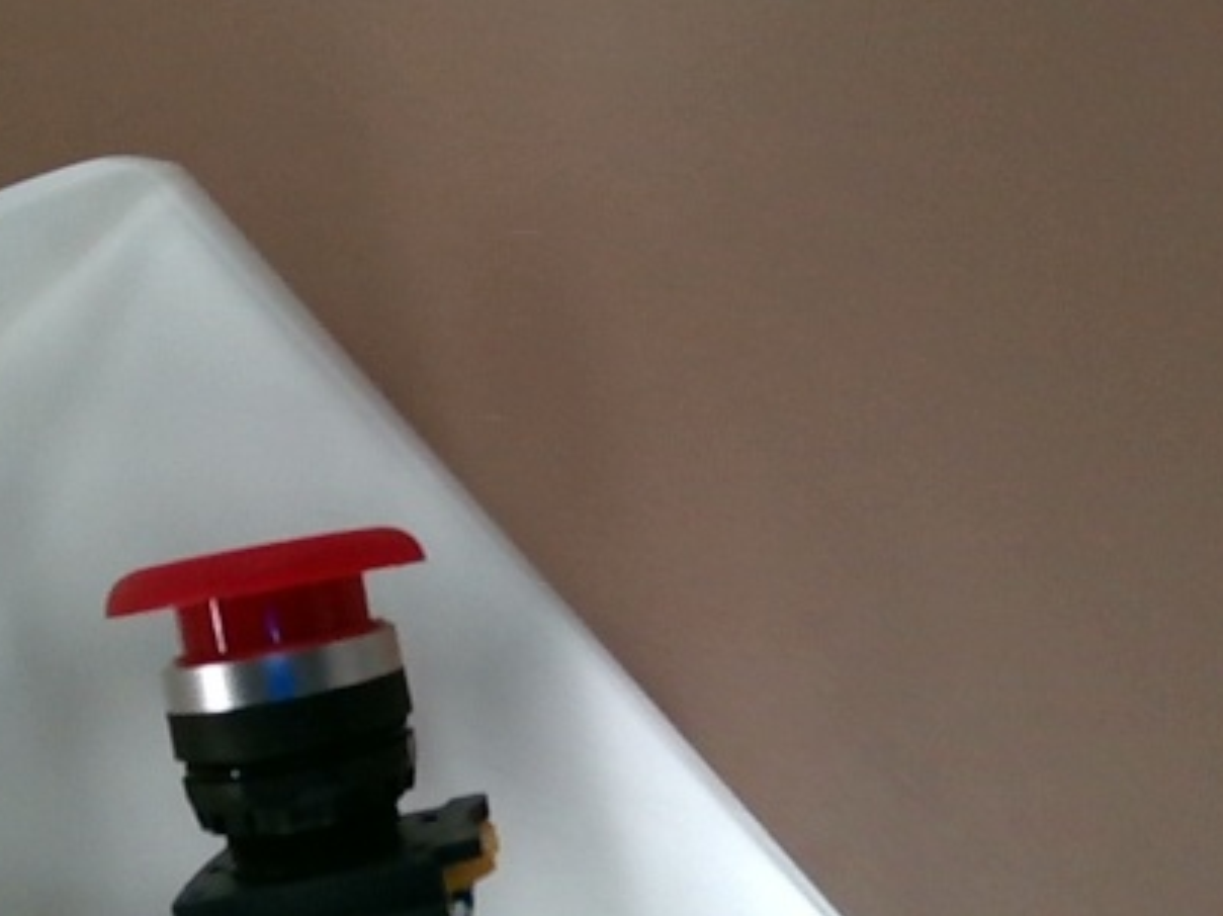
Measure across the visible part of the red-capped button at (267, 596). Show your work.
True size ≈ 1.2 cm
Opposite edges: (259, 548), (277, 646)
Apparent size = √((277 - 259)² + (646 - 548)²) = 100 px
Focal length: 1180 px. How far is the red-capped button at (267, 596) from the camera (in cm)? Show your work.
Distance = focal length · true size / apparent size = 1180 · 1.2 / 100 = 14.2 cm
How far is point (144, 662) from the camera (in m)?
0.256
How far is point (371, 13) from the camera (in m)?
0.272
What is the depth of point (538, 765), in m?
0.245
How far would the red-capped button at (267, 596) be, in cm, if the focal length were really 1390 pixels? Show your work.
Distance = focal length · true size / apparent size = 1390 · 1.2 / 100 = 16.7 cm
